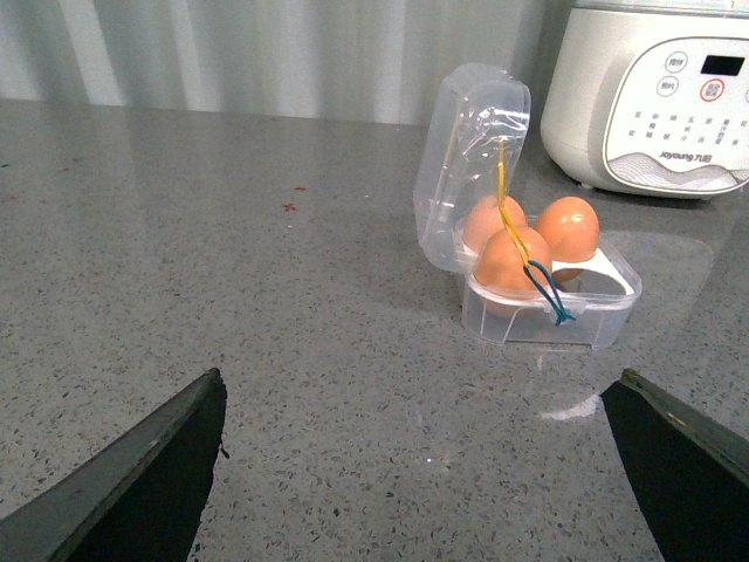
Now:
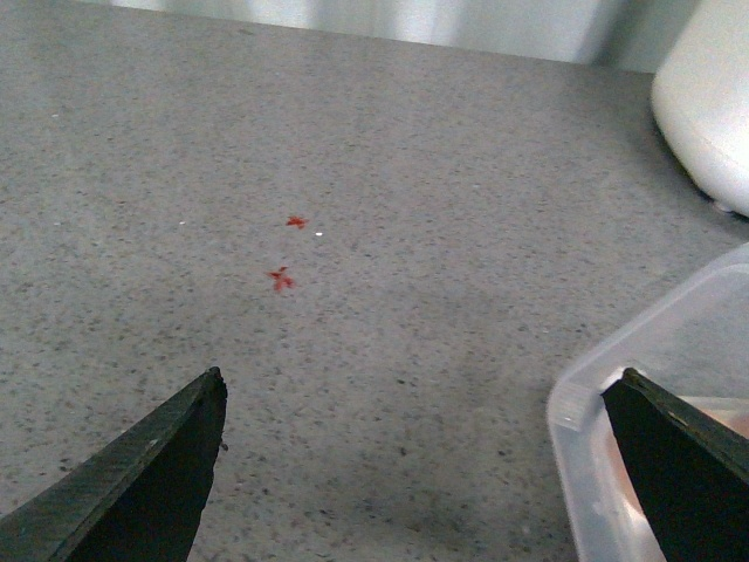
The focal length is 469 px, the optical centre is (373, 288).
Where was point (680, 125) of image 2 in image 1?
[551, 140]
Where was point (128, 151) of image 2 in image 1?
[195, 163]
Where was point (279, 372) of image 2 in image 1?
[283, 237]
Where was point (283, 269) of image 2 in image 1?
[289, 205]
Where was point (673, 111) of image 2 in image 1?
[547, 133]
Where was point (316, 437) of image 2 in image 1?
[303, 257]
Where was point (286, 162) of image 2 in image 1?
[294, 168]
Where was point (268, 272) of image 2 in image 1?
[280, 205]
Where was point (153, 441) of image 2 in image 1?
on the gripper
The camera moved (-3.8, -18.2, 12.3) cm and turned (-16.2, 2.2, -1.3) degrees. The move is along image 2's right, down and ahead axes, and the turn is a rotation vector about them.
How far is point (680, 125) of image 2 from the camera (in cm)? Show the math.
In image 1: (551, 140)
Lens distortion: small
Without the rotation = (551, 140) rotated by (16.2, -2.2, 1.3) degrees = (560, -16)
Parallax in y = -16 - 125 = -141 px
Pixels from centre = -16 - 288 = -304 px
Depth = (focal length * move down - pixels from centre * move ahead) / parallax = (469 * (-18.2) - (-304) * 12.3) / (-141) = (-8535.8 - (-3739.2)) / (-141) = -4796.6 / (-141) = 34.0 cm
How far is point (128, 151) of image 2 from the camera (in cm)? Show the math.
In image 1: (195, 163)
Lens distortion: small
Without the rotation = (195, 163) rotated by (16.2, -2.2, 1.3) degrees = (154, -4)
Parallax in y = -4 - 151 = -155 px
Pixels from centre = -4 - 288 = -292 px
Depth = (focal length * move down - pixels from centre * move ahead) / parallax = (469 * (-18.2) - (-292) * 12.3) / (-155) = (-8535.8 - (-3591.6)) / (-155) = -4944.2 / (-155) = 31.9 cm
